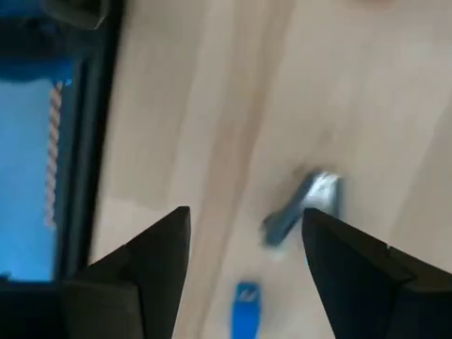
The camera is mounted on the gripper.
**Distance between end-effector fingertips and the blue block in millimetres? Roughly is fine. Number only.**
110

